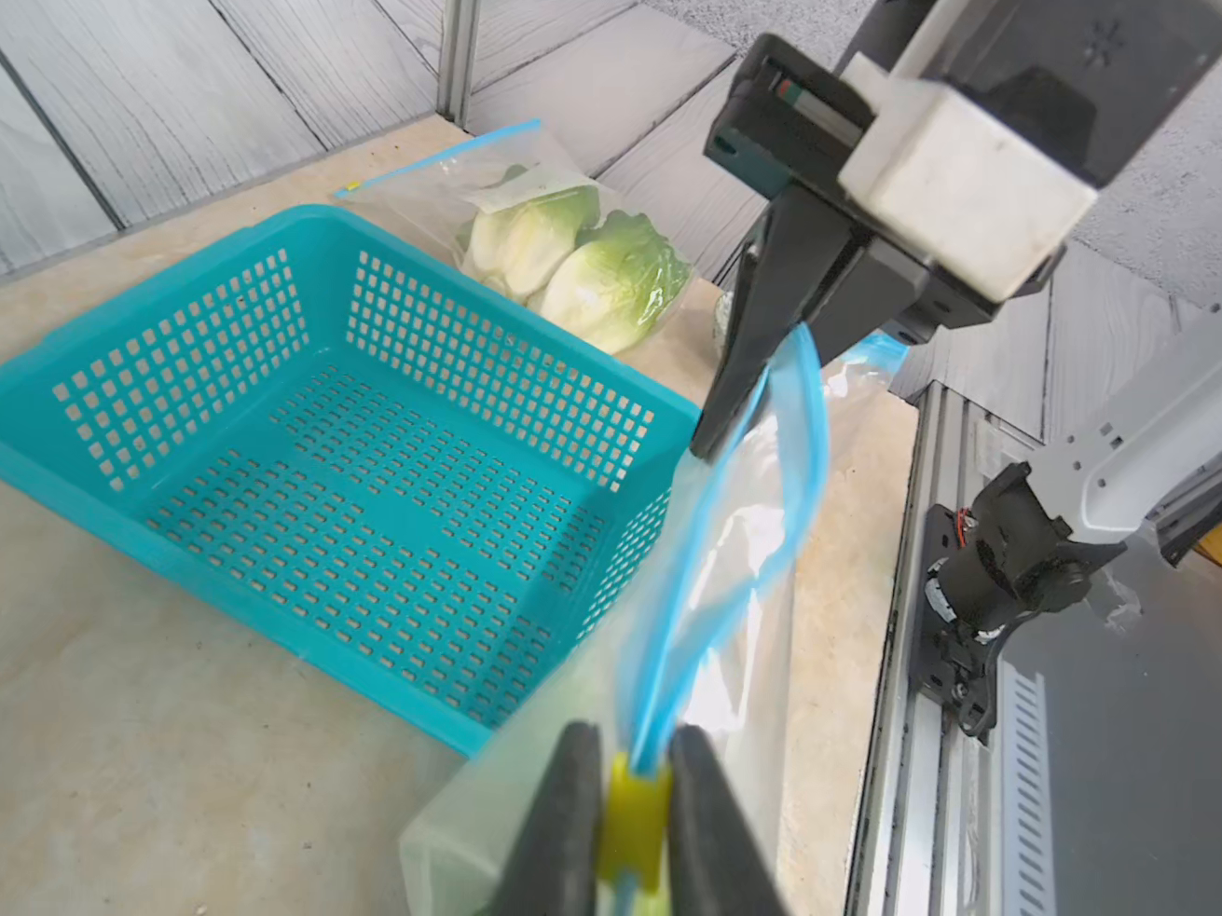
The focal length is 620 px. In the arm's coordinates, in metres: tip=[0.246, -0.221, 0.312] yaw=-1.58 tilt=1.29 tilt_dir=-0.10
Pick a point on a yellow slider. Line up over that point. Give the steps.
Yellow slider: at (633, 801)
Going straight down, the gripper lands at: (618, 743)
Gap right in the image: about 0.000 m
Gap up in the image: about -0.009 m
Image right, in the arm's axes = (cos(yaw), sin(yaw)) = (cos(-1.58), sin(-1.58)) = (-0.009, -1.000)
Image up, in the arm's axes = (-sin(yaw), cos(yaw)) = (1.000, -0.009)
Move = gap right * image right + gap up * image up = 0.000 * (-0.009, -1.000) + (-0.009) * (1.000, -0.009) = (-0.009, 0.000) m
Target = tip + move = (0.246, -0.221) + (-0.009, 0.000) = (0.237, -0.221) m
Distance to move = sqrt((-0.009)^2 + 0.000^2) = 0.009 m
Lined up before the move (within 0.02 m)? 0.009 < 0.02, so yes
